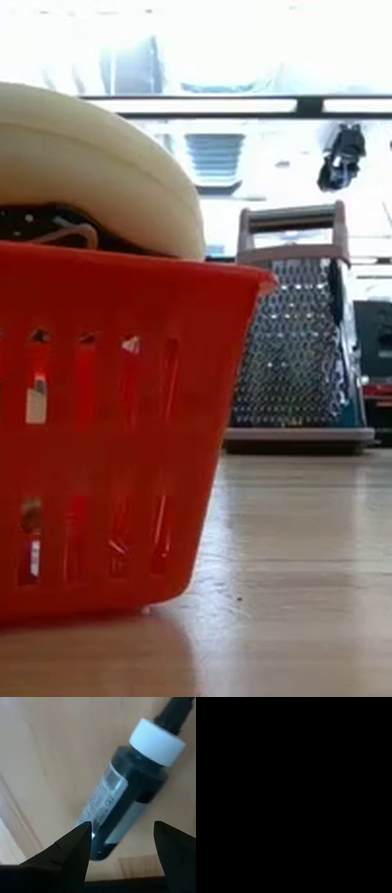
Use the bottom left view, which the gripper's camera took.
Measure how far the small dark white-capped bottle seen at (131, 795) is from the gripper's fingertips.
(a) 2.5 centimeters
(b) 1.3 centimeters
a
